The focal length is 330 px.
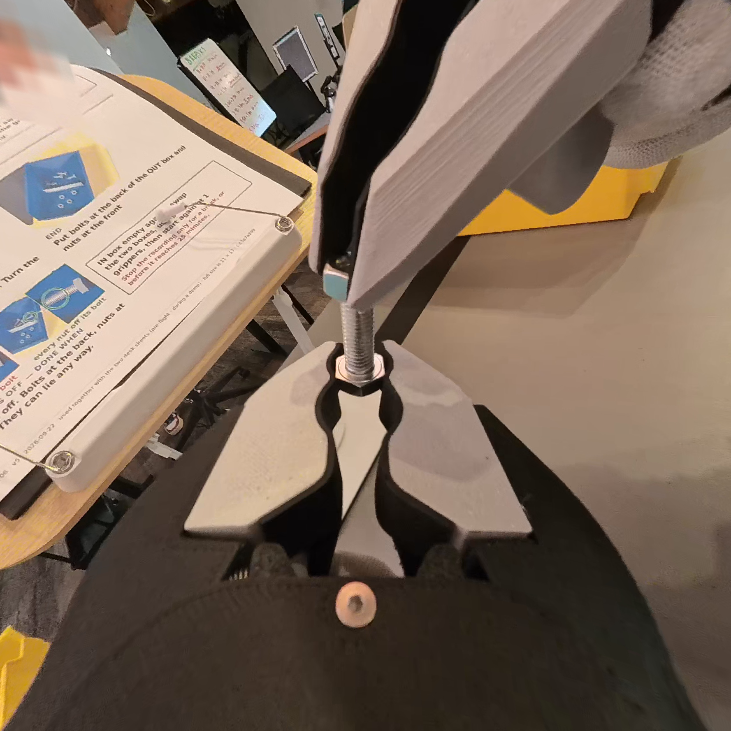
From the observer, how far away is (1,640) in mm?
226

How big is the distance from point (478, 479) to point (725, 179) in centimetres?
39.5

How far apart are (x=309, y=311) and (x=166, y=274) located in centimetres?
205.7

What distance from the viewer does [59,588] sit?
66.65 inches

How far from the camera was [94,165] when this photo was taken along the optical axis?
0.810 ft

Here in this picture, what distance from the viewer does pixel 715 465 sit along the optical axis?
0.580 feet

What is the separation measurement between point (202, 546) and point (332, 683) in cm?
3.2

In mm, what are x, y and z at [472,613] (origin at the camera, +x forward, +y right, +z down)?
(47, 15, 36)

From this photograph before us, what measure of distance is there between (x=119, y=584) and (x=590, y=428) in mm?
250

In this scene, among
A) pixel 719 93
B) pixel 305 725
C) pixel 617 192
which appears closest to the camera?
pixel 305 725

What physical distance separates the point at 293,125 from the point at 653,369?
118.81 inches

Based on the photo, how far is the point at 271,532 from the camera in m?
0.06

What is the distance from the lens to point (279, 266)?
9.48 inches

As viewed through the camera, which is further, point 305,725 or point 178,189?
point 178,189

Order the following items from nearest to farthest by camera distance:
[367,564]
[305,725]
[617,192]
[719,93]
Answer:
[305,725]
[719,93]
[367,564]
[617,192]

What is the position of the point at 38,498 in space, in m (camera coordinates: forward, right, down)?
(0.174, -0.177, 0.072)

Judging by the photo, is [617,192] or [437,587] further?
[617,192]

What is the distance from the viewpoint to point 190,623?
46mm

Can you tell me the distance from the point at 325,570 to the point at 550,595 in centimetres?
23.6

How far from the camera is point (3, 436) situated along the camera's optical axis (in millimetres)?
178

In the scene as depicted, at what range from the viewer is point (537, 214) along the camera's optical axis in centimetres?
35.5

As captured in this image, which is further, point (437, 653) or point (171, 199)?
point (171, 199)

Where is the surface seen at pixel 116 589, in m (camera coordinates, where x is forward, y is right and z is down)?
(0.052, -0.041, 0.037)
